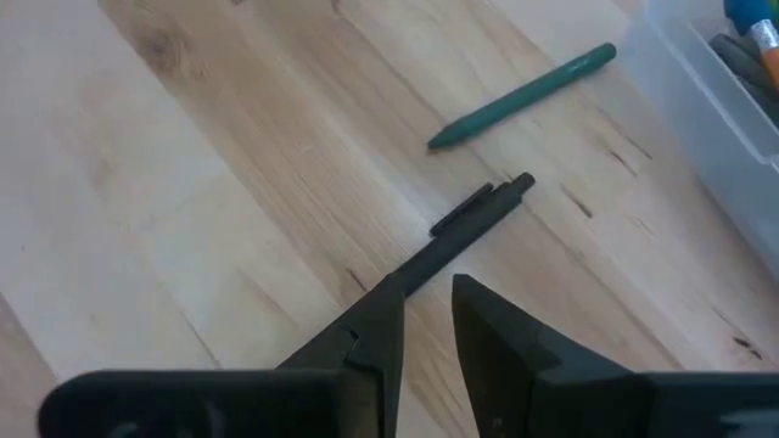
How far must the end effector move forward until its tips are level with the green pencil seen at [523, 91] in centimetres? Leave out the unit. 7.3
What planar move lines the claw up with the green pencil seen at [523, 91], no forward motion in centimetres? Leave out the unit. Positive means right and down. +4.4, -4.9
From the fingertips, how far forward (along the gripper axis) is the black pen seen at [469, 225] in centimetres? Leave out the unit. 3.8
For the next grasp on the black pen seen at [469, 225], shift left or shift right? right
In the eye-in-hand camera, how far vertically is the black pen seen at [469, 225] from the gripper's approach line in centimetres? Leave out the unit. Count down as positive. -0.4
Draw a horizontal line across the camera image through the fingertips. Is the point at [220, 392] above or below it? below
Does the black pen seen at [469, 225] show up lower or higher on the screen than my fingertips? higher
